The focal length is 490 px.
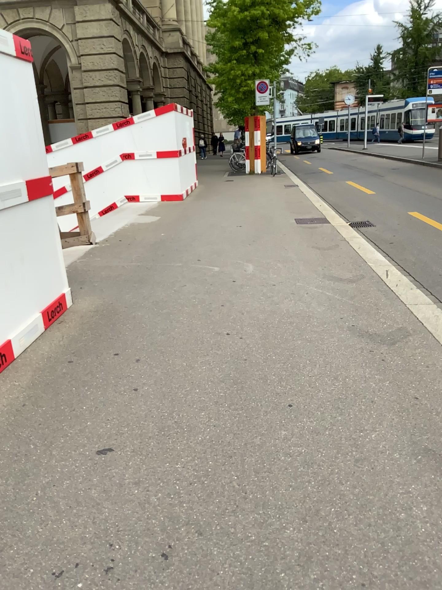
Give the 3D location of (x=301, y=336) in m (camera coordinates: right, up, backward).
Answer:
(0.57, -0.31, -3.50)

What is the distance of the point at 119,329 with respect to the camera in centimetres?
370

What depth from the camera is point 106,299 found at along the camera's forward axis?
173 inches

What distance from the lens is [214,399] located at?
107 inches

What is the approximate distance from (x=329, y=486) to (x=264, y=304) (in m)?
2.23

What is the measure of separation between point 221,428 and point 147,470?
0.45 metres

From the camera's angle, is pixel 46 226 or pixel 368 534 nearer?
pixel 368 534

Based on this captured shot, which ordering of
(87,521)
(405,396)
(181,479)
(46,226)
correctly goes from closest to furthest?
(87,521) → (181,479) → (405,396) → (46,226)

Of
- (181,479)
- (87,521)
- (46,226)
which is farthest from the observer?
(46,226)

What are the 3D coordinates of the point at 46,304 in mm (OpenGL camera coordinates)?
(-1385, -86, -3844)

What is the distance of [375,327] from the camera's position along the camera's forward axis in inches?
143

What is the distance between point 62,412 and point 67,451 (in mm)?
362

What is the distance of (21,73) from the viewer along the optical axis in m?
3.53

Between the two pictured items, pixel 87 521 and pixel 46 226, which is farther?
pixel 46 226

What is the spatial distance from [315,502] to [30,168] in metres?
3.05

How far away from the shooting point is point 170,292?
4516mm

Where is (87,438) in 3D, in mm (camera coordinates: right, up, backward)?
(-660, -709, -2395)

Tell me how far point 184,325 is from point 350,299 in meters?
1.48

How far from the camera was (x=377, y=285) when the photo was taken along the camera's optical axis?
15.0 feet

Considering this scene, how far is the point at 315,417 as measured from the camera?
252 cm

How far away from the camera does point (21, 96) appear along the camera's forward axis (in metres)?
3.53

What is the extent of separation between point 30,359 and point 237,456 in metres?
1.73

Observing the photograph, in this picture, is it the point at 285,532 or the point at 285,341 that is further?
the point at 285,341
